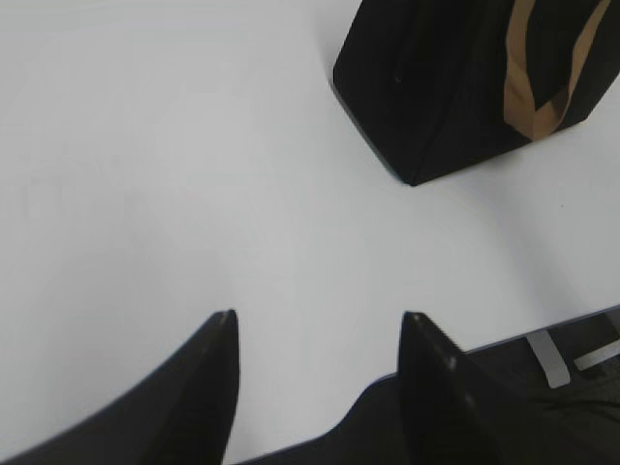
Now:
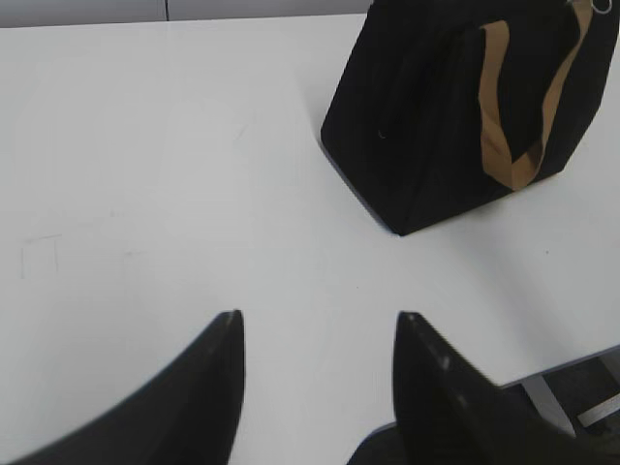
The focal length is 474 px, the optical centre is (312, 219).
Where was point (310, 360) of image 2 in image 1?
[315, 310]
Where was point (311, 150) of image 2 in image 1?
[322, 92]
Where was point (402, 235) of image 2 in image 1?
[413, 186]
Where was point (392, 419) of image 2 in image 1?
[394, 369]
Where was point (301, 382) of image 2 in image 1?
[306, 331]
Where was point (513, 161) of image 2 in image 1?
[536, 109]
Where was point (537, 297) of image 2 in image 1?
[547, 253]
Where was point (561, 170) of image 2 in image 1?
[585, 118]
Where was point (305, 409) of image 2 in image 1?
[309, 357]
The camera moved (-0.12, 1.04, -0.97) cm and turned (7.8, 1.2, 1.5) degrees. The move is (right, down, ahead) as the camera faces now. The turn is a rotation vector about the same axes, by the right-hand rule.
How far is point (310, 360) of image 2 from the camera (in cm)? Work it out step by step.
Same point in image 1: (315, 310)
Lens distortion: small
Corrected for the turn = (315, 310) rotated by (-7.8, -1.2, -1.5) degrees = (308, 379)
Parallax in y = 379 - 360 = 19 px
Pixels from centre = 379 - 219 = 160 px
Depth = (focal length * move down - pixels from centre * move ahead) / parallax = (474 * 1.04 - 160 * (-0.97)) / 19 = (492.96 - (-155.2)) / 19 = 648.16 / 19 = 34.1 cm
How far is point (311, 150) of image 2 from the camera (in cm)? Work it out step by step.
Same point in image 1: (322, 92)
Lens distortion: small
Corrected for the turn = (322, 92) rotated by (-7.8, -1.2, -1.5) degrees = (310, 159)
Parallax in y = 159 - 150 = 9 px, too small to triangulate
Depth by eye ~ 48.0 cm
